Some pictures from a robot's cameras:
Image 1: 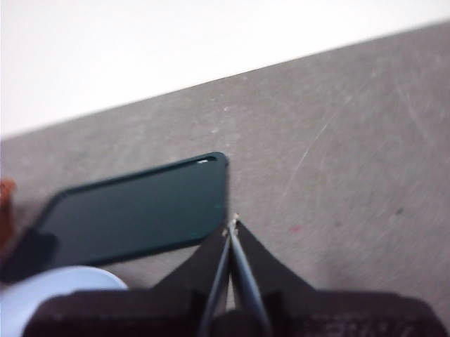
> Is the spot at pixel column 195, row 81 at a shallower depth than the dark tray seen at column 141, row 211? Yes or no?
no
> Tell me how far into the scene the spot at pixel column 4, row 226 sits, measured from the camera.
approximately 15.5 in
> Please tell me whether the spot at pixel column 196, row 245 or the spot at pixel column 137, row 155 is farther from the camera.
the spot at pixel column 137, row 155
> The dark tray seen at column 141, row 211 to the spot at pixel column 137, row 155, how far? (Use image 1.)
approximately 6.7 in
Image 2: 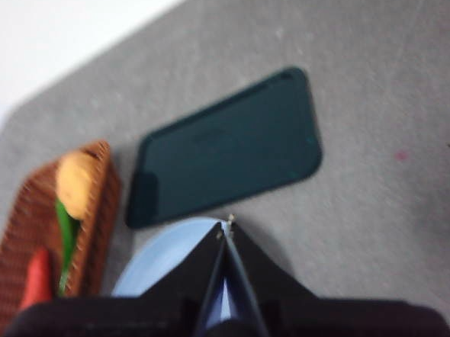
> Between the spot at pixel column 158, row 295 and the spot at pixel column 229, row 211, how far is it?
approximately 11.9 in
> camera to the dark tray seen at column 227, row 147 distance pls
approximately 16.5 in
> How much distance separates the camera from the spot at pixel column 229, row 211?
approximately 14.9 in
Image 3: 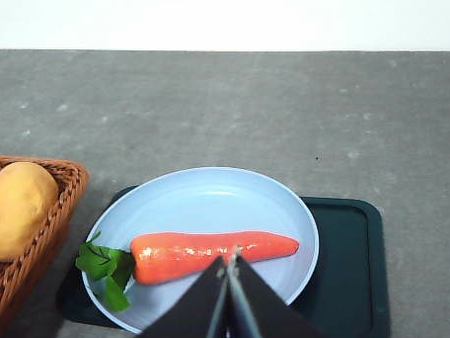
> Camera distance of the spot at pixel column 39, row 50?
approximately 32.7 in
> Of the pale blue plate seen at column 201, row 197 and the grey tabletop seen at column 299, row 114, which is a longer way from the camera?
the grey tabletop
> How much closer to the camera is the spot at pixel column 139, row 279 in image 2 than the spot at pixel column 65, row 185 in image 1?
4.3 in
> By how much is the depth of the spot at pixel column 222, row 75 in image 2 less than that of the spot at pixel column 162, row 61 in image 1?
9.2 in
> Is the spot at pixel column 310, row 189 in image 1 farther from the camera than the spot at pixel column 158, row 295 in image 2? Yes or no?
yes
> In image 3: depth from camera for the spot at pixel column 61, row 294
approximately 14.8 in
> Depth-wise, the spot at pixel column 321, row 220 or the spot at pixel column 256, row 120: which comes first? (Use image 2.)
the spot at pixel column 321, row 220
